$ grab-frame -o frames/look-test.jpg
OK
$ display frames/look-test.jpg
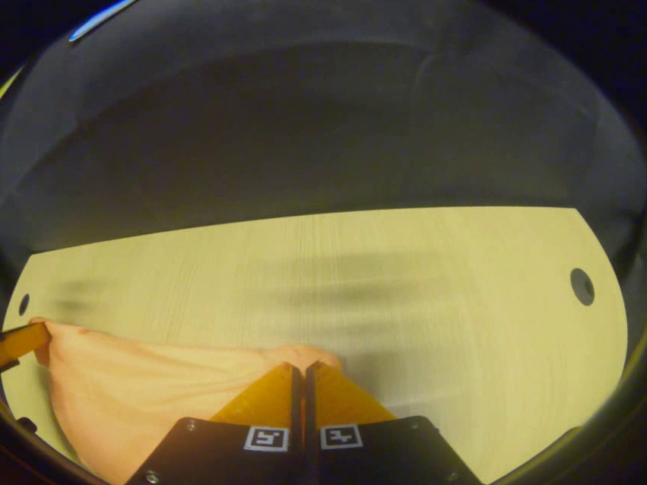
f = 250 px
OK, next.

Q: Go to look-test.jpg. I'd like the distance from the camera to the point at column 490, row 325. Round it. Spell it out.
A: fourteen centimetres
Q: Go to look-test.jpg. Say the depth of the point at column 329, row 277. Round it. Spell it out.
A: nineteen centimetres
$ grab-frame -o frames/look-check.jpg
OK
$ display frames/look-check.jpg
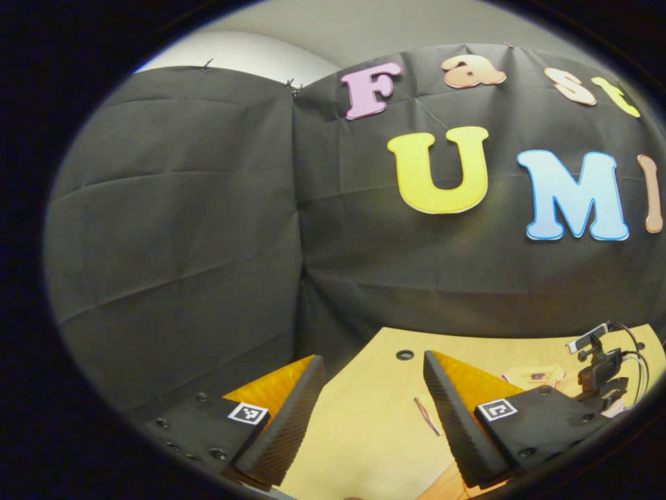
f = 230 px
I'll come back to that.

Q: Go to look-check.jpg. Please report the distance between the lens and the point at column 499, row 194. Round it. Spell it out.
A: fifty-seven centimetres
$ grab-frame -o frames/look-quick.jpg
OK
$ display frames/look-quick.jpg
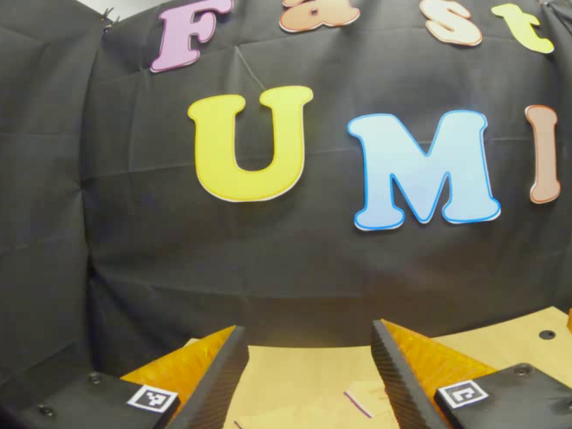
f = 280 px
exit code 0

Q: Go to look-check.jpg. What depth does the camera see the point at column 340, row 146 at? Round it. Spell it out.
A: one hundred centimetres
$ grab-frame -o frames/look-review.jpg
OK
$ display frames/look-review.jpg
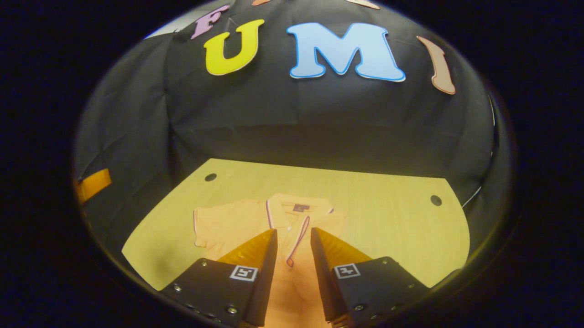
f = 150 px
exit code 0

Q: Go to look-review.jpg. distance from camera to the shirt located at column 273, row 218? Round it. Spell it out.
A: thirty-three centimetres
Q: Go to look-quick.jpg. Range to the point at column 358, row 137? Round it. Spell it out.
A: seventy-three centimetres
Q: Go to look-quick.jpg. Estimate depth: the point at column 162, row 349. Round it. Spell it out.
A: eighty-four centimetres
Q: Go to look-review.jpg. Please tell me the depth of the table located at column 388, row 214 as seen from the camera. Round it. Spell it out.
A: thirty-one centimetres
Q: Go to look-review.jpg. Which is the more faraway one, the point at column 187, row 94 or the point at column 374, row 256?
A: the point at column 187, row 94
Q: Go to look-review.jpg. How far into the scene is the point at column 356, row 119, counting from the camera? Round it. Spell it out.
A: forty centimetres
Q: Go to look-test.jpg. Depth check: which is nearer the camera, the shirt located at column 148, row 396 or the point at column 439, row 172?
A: the shirt located at column 148, row 396
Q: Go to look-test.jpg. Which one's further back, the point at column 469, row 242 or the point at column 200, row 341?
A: the point at column 469, row 242
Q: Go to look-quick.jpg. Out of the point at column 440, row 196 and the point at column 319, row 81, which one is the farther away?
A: the point at column 319, row 81
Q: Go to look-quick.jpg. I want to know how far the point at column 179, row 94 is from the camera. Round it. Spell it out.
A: eighty-seven centimetres
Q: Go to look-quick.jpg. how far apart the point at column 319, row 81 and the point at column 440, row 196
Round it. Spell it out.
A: fifty-four centimetres
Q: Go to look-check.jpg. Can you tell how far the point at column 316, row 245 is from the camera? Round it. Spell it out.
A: one hundred ten centimetres
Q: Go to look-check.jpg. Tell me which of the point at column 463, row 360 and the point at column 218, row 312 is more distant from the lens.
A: the point at column 218, row 312
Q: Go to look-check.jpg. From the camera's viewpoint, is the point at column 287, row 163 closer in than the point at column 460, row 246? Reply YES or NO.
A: NO
